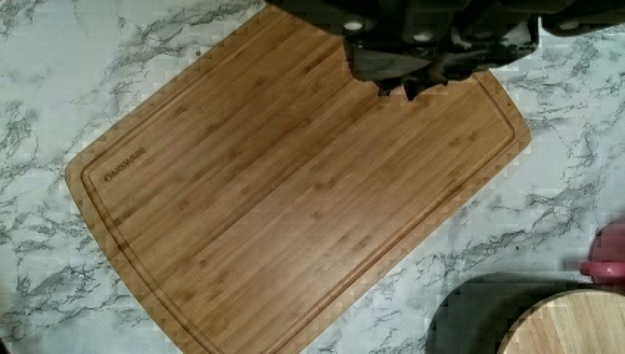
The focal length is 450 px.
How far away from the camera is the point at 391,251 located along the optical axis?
448 mm

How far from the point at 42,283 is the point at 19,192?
3.84 inches

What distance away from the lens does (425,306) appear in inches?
18.10

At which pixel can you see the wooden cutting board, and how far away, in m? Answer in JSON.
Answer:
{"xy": [295, 199], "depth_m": 0.458}

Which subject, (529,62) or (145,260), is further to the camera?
(529,62)

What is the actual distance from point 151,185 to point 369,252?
0.230 m

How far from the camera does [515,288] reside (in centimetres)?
36.2

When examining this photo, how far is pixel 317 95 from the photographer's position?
1.565ft

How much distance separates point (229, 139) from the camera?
1.541 feet

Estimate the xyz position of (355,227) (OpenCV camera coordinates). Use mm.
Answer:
(36, 55, 453)

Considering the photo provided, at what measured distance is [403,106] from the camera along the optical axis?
0.475m

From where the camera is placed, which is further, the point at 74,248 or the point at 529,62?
the point at 529,62

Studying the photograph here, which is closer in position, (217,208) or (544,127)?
(217,208)

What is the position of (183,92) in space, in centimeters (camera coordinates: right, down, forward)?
(-14.4, -8.5, 48.1)

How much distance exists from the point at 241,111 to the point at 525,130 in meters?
0.296

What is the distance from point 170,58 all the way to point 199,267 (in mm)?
229

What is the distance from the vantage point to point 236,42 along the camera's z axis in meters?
0.488

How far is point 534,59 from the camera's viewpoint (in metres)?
0.503
